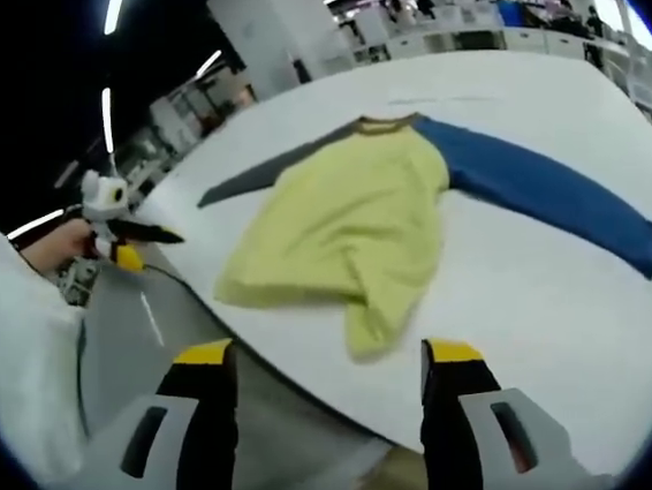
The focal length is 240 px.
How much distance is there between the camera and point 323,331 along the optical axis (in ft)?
0.73

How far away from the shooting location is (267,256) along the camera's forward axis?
0.31m

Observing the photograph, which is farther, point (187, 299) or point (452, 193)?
point (187, 299)

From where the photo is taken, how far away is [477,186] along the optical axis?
232 millimetres

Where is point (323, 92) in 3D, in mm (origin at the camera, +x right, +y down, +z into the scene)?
(-12, -627, 871)

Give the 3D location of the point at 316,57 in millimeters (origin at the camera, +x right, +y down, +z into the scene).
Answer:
(-118, -2208, 2260)

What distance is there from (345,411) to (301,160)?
44.1 cm

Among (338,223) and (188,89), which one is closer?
(338,223)

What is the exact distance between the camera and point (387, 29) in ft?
5.39

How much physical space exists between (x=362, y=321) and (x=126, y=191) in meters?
0.40

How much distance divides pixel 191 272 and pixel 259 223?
0.576 feet

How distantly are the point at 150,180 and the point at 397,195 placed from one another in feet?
19.43

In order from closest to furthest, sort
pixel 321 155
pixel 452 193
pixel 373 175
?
pixel 452 193, pixel 373 175, pixel 321 155

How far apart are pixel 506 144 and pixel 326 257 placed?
11.72 inches

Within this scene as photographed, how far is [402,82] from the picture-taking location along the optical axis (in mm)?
592

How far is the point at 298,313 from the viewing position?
0.812 ft

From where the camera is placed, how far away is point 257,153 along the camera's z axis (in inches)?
26.02

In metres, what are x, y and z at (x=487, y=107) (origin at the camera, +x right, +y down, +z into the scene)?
(0.307, -0.256, 0.332)

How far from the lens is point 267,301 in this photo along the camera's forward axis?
0.27 meters

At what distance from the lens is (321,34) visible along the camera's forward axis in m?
2.22

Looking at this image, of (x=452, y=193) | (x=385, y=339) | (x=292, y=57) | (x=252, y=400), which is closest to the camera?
(x=385, y=339)

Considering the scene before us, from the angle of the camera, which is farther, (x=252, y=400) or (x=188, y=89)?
(x=188, y=89)

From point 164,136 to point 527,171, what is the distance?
629.3 centimetres
